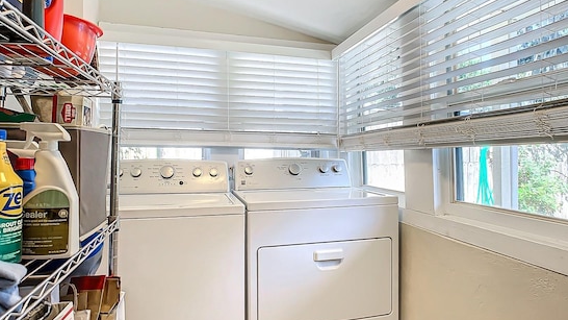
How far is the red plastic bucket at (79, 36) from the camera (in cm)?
97.8
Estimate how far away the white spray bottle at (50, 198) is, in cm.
77.1
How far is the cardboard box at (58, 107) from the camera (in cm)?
106.1
